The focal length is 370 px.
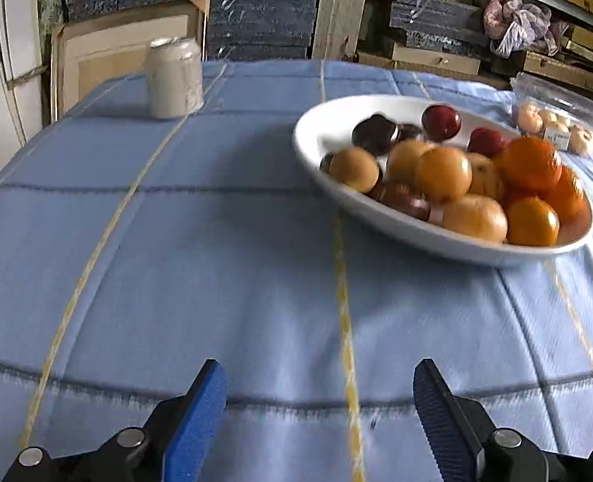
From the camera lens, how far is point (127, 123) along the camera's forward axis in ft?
1.215

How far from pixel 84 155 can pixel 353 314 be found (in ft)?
0.979

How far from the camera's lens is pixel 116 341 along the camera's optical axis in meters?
0.168

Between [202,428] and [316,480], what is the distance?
0.208 feet

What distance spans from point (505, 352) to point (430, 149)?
0.135 metres

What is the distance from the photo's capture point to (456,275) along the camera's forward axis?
210mm

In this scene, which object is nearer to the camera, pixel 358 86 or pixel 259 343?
pixel 259 343

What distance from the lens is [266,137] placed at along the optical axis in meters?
0.341

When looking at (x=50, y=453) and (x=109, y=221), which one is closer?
(x=50, y=453)

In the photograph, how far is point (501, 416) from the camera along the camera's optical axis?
140 mm

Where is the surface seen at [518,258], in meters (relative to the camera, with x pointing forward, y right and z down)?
(0.181, 0.126, 0.008)

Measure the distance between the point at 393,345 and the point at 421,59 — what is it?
1.299 m

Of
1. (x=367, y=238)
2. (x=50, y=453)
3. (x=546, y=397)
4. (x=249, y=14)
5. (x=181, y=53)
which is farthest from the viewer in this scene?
(x=249, y=14)

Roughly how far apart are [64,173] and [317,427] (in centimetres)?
30.1

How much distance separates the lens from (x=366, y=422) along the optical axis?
0.466 feet

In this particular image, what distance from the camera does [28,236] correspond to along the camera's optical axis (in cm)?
22.0

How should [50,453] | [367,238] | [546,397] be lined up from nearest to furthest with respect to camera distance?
1. [50,453]
2. [546,397]
3. [367,238]

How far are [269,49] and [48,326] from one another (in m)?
1.291

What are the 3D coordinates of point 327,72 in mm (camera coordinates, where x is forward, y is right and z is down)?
(533, 44, -266)

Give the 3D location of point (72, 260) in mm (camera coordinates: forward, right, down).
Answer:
(208, -148, 9)

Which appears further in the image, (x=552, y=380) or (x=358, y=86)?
(x=358, y=86)

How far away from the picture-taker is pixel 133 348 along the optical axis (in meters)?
0.165

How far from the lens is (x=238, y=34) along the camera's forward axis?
1178mm
